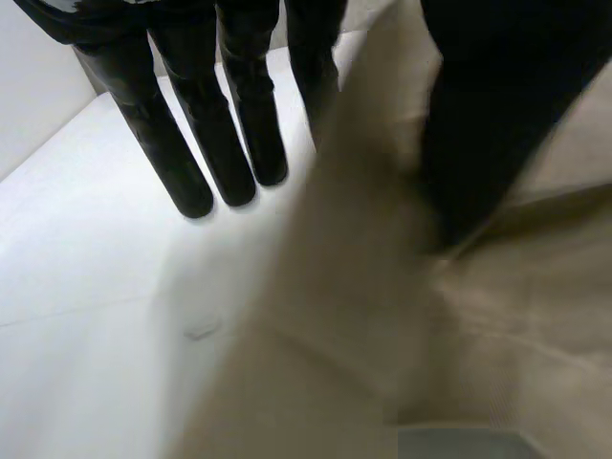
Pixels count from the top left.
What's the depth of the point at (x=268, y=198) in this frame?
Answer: Close to 35.1 cm.
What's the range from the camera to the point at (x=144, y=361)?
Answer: It's about 25.5 cm away.
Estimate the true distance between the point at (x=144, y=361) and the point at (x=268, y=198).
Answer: 17.1 cm
